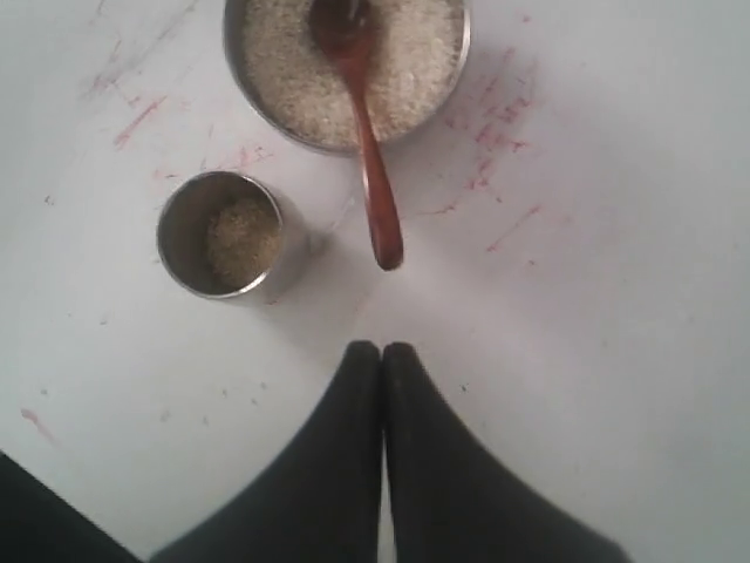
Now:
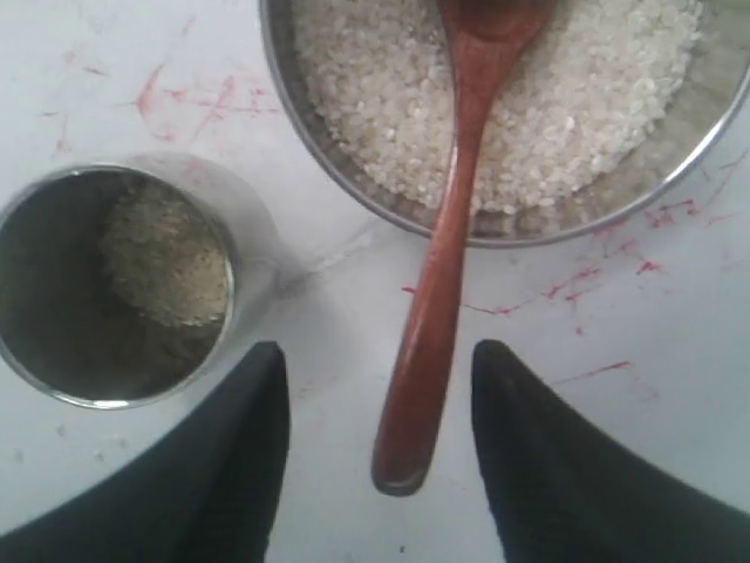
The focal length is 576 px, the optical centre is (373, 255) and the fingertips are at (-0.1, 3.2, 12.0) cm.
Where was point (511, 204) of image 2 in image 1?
[404, 129]
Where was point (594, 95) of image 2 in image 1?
[416, 59]
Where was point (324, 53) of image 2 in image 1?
[276, 98]
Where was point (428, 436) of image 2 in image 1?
[396, 235]
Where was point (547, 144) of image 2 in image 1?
[406, 92]
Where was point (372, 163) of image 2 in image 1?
[323, 139]
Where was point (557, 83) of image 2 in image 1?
[397, 62]
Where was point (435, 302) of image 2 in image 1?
[371, 169]
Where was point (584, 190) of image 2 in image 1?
[436, 105]
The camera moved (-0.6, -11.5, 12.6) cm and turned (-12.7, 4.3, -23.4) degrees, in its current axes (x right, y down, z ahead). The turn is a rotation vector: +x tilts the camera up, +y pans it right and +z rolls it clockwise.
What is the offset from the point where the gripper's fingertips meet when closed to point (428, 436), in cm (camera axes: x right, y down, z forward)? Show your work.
In image 1: (396, 235)
Lens distortion: small
With the camera's turn undone = (396, 235) rotated by (12.7, -4.3, 23.4) degrees = (386, 110)
Shift in y = 110 − 436 = -326 px
Pixels from centre = 110 − 255 = -145 px
Depth = (focal length × move down − pixels from centre × move ahead) ÷ shift = (576 × (-11.5) − (-145) × 12.6) ÷ (-326) = (-6624 − (-1827)) ÷ (-326) = -4797 ÷ (-326) = 14.7 cm
Right of the camera = (x − centre x) × depth ÷ focal length = (428 − 373) × 14.7 ÷ 576 = 1.4 cm
Down from the camera = (y − centre y) × depth ÷ focal length = (436 − 255) × 14.7 ÷ 576 = 4.6 cm
Offset = (right, down, depth) − fingertips = (1.4, 4.6, 14.7) − (-0.1, 3.2, 12.0) = (1.5, 1.4, 2.7) cm
Between the fingers? no
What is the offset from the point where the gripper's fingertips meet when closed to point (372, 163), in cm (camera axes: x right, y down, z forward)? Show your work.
In image 1: (323, 139)
Lens distortion: small
With the camera's turn undone = (323, 139) rotated by (12.7, -4.3, 23.4) degrees = (356, -21)
Shift in y = -21 − 163 = -184 px
Pixels from centre = -21 − 255 = -276 px
Depth = (focal length × move down − pixels from centre × move ahead) ÷ shift = (576 × (-11.5) − (-276) × 12.6) ÷ (-184) = (-6624 − (-3477.6)) ÷ (-184) = -3146.4 ÷ (-184) = 17.1 cm
Right of the camera = (x − centre x) × depth ÷ focal length = (372 − 373) × 17.1 ÷ 576 = 0.0 cm
Down from the camera = (y − centre y) × depth ÷ focal length = (163 − 255) × 17.1 ÷ 576 = -2.7 cm
Offset = (right, down, depth) − fingertips = (0.0, -2.7, 17.1) − (-0.1, 3.2, 12.0) = (0.1, -5.9, 5.1) cm
Between the fingers? no
